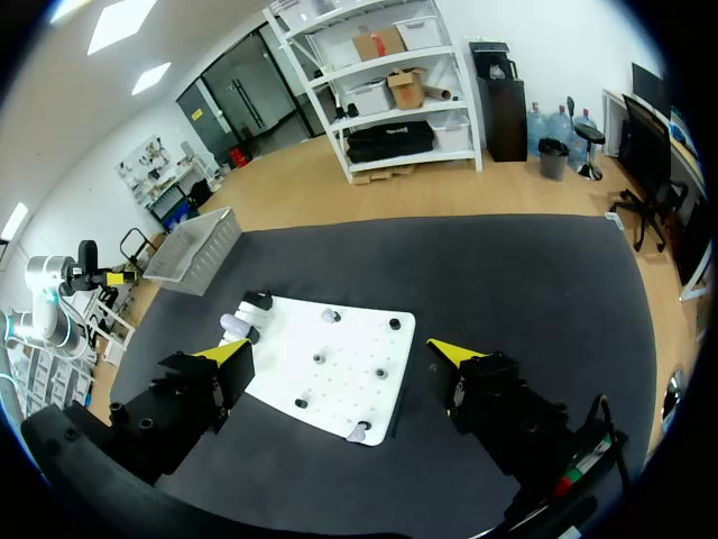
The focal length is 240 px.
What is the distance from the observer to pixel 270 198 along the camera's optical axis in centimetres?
258.8

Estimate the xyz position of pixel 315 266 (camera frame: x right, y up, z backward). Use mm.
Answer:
(-50, -9, -399)

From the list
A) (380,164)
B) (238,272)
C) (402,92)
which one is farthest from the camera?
(380,164)

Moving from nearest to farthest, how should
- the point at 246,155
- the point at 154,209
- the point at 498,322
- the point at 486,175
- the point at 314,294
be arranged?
the point at 498,322, the point at 314,294, the point at 486,175, the point at 154,209, the point at 246,155

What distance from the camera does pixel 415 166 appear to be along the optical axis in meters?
1.936

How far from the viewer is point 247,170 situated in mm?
4005

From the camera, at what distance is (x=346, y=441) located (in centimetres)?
20.0

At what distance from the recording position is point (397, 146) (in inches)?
70.47

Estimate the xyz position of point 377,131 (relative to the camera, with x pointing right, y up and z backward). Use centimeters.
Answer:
(28.1, 114.4, -186.8)

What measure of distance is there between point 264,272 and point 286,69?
388.5 centimetres

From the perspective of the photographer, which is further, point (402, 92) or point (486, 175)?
point (486, 175)

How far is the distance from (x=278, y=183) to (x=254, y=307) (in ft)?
8.979

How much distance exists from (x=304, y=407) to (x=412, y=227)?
307 millimetres

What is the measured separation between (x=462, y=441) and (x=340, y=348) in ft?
0.592

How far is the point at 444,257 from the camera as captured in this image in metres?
0.312

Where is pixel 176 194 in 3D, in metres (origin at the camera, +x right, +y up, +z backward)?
(-3.197, 1.260, -3.542)

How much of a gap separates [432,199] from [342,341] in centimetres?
153.5

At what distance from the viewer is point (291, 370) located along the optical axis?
0.908 ft

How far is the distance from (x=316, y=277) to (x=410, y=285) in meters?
0.151

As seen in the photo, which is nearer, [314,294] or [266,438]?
[266,438]

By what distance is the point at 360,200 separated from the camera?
6.160ft

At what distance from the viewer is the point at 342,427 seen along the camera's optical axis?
0.683 ft
